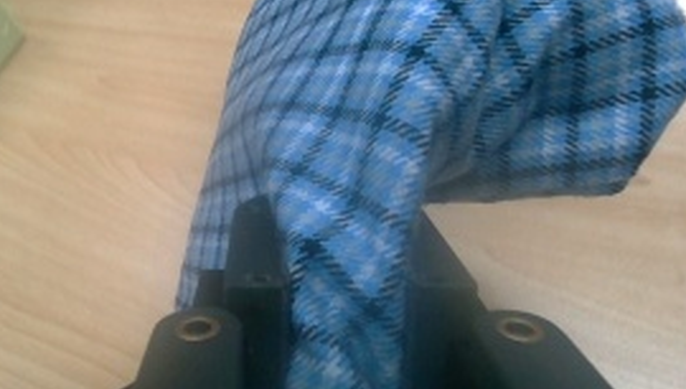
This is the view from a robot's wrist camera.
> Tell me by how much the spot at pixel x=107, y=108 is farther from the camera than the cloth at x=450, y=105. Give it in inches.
10.4 in
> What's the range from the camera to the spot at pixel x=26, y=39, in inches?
16.1 in
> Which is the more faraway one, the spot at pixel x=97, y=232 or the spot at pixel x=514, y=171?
the spot at pixel x=97, y=232
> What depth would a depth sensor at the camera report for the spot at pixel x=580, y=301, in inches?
9.2 in
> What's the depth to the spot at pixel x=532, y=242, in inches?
9.8 in
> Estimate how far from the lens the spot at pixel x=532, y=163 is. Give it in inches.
4.4 in
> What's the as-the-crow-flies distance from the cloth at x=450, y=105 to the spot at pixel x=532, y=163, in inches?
1.4 in
